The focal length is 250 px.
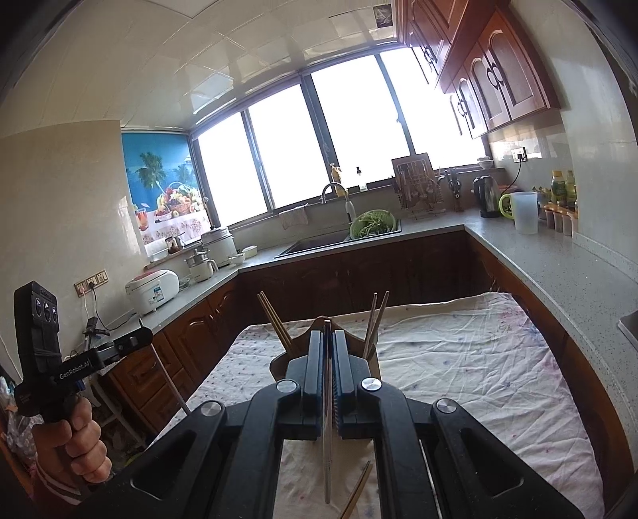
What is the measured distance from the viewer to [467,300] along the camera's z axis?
0.540m

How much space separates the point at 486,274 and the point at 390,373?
0.722 m

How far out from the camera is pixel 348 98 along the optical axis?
65.46 inches

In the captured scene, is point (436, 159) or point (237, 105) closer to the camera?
point (436, 159)

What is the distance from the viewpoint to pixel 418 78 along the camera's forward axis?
1425 millimetres

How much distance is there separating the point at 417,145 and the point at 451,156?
11.43 inches

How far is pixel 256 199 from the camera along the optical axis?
86.98 inches

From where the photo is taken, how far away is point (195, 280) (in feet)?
5.172

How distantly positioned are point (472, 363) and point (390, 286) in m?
0.984

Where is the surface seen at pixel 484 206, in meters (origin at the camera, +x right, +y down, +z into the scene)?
(0.866, -0.362, 1.086)

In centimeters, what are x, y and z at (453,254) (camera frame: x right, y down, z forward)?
(68.5, -10.2, 117.7)

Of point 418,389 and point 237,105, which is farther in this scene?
point 237,105

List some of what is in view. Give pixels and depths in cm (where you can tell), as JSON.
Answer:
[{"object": "wooden utensil caddy", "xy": [279, 363], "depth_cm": 35.1}, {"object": "thin metal chopstick", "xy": [328, 459]}]

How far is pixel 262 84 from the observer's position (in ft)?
5.611

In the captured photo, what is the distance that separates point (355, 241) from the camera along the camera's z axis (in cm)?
138.5

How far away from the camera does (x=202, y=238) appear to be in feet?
5.990

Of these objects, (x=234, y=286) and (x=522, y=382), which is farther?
(x=234, y=286)

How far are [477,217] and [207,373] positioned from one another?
175.0 centimetres
